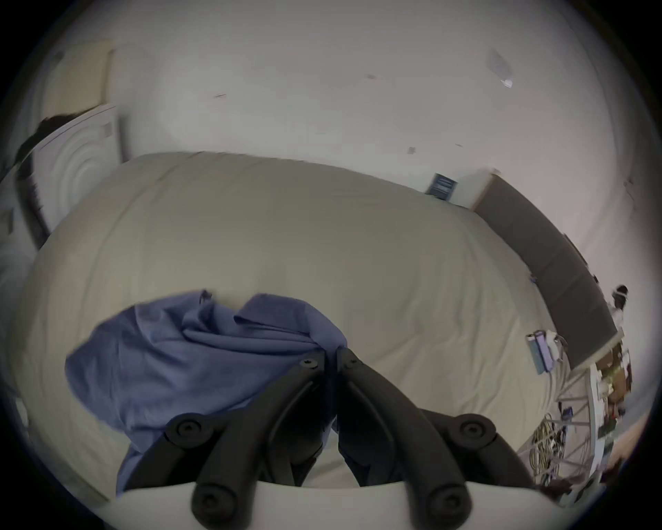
I need to know if pixel (x=466, y=323) is closer than 0.9m to the camera.

yes

Need depth of pixel (x=478, y=281) from the camera. (Unit: m)

0.519

From pixel (x=434, y=207), how far is pixel (x=466, y=323)? (Unit: m)

0.655

Between pixel (x=420, y=202) and pixel (x=233, y=174), which is further from where the shot was taken?

pixel (x=420, y=202)

What's the spatial distance between pixel (x=478, y=281) and pixel (x=420, y=202)? (Unit: m)

0.471

how far away is pixel (x=463, y=200) from pixel (x=419, y=314)
(Unit: m)

1.135

I'm checking: pixel (x=434, y=207) further than 2m from the camera?

no

In this picture, how far from the camera is pixel (x=463, y=200)? (Unit: m)

1.072

